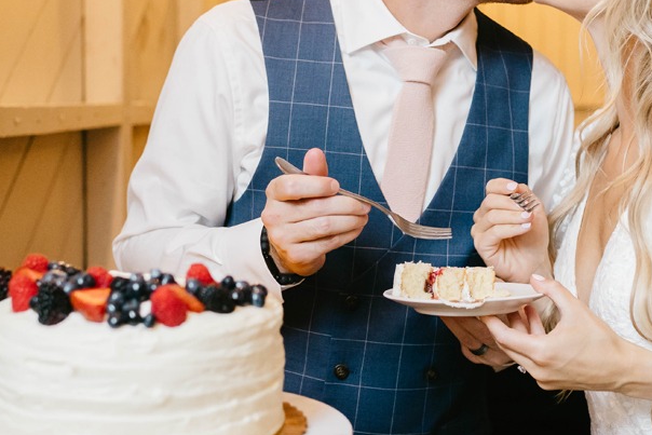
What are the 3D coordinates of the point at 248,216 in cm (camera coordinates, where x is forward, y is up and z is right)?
(196, 0, -14)

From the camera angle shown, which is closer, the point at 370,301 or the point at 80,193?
the point at 370,301

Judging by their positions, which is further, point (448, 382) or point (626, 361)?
point (448, 382)

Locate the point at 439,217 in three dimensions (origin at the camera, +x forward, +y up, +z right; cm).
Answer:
(195, 0, 21)

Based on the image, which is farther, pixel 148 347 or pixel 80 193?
pixel 80 193

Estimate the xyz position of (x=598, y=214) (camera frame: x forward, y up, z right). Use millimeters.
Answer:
(1826, 5, 470)

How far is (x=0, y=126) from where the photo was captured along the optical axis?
1.93 m

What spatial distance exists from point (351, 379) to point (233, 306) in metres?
0.90

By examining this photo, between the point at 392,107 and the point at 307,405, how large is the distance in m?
0.88

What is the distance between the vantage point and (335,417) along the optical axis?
118cm

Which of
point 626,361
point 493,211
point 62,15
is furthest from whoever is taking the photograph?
point 62,15

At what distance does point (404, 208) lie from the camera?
6.34 feet

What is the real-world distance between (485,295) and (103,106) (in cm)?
142

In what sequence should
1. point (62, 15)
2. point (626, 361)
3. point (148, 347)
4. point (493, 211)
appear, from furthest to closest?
point (62, 15), point (493, 211), point (626, 361), point (148, 347)

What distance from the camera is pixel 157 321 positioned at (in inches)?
39.7

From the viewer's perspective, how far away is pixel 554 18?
27.3 feet

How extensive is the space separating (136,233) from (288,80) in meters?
0.39

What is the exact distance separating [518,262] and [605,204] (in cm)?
18

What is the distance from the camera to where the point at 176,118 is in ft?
6.47

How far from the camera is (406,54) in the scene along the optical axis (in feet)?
6.53

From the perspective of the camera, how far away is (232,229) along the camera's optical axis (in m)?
1.80

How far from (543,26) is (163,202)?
6.82 m

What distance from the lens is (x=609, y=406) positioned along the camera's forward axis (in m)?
1.71
